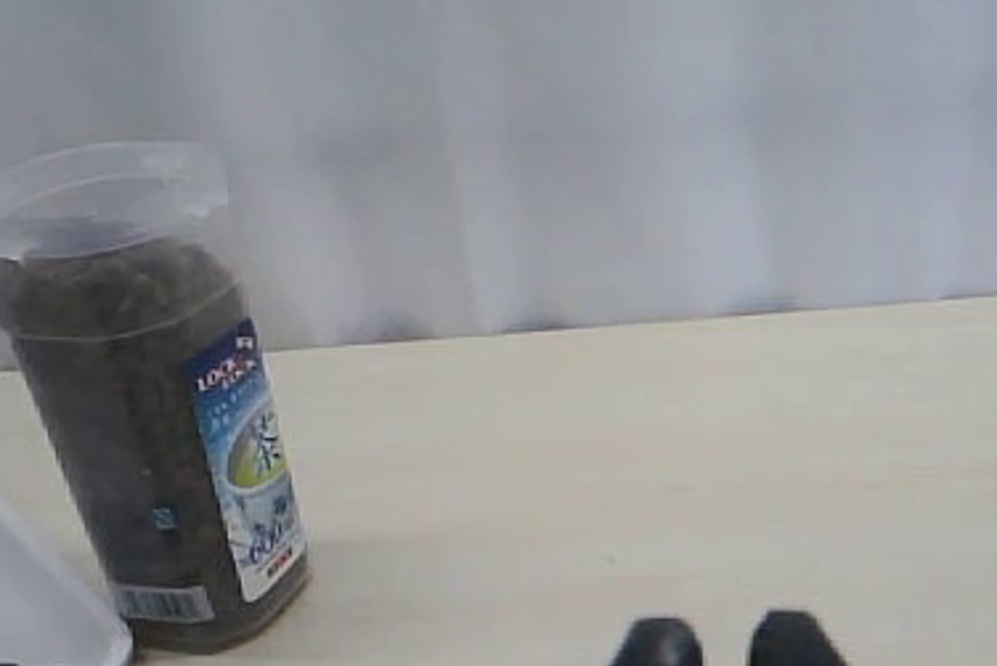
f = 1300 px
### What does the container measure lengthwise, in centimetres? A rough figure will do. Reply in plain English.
I'd put the container at 18cm.

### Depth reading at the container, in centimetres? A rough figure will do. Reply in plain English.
The container sits about 43cm away.

